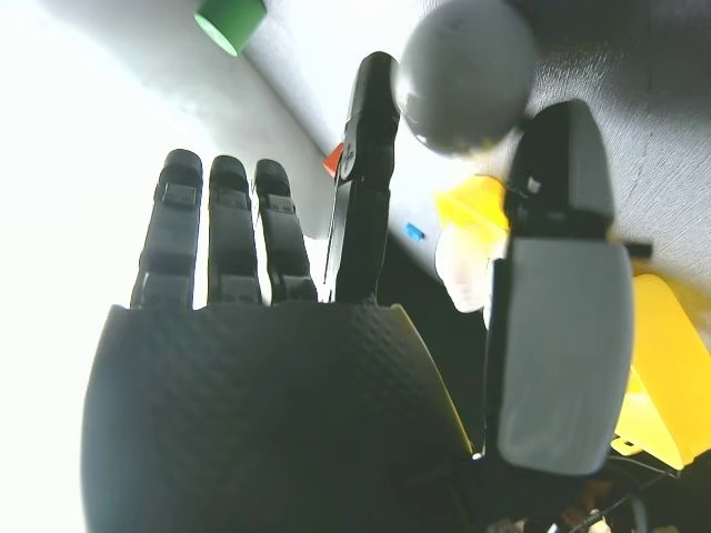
Operator: Along the viewing direction, how far away is pixel column 68, row 58?
Options: 24.9cm | 13.2cm
Robot: 24.9cm
Operator: Depth reading at pixel column 624, row 113?
Options: 10.6cm | 17.4cm | 3.9cm | 6.5cm
Robot: 10.6cm
Operator: Can you tell how far pixel column 643, row 63 is from the camera?
Options: 4.4cm | 8.9cm
Robot: 8.9cm
Operator: Pixel column 656, row 435 is how far from the camera?
Options: 10.5cm | 26.5cm | 16.7cm
Robot: 16.7cm
Operator: how far away is pixel column 459, row 169 from the camera in this shot
Options: 39.3cm | 13.7cm | 8.1cm | 23.2cm
Robot: 23.2cm
Operator: Work out how far pixel column 459, row 169 is from pixel column 643, row 63.
Options: 25.6cm | 14.5cm
Robot: 14.5cm
Operator: depth from camera for pixel column 354, row 20
Options: 7.7cm | 16.1cm
Robot: 16.1cm
Operator: What's the distance to pixel column 677, row 238 from the camera position?
Options: 6.4cm | 13.6cm
Robot: 13.6cm
